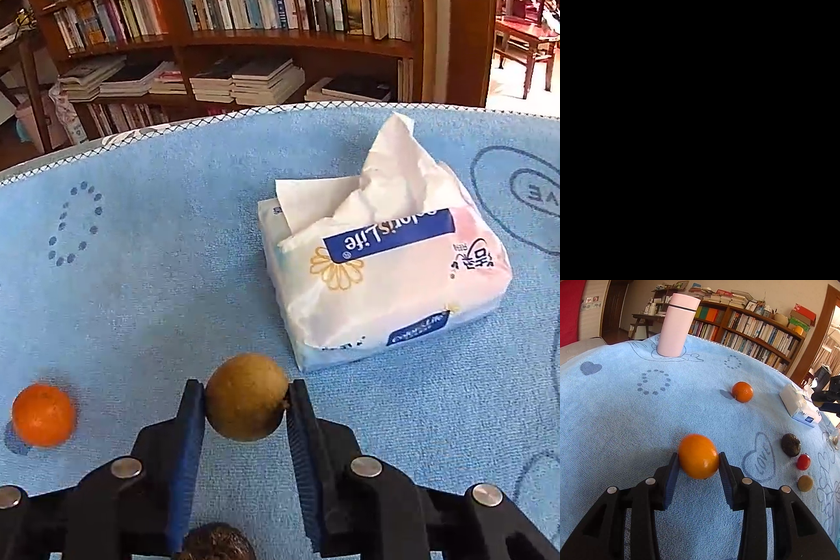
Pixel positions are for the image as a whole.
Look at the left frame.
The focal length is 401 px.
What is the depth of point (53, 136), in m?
1.93
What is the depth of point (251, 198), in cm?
27.5
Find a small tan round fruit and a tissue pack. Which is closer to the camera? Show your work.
Small tan round fruit: at (247, 397), depth ≈ 11.4 cm
Tissue pack: at (384, 270), depth ≈ 18.1 cm
Comparison: 11.4 < 18.1
Closer: small tan round fruit
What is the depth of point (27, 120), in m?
1.97
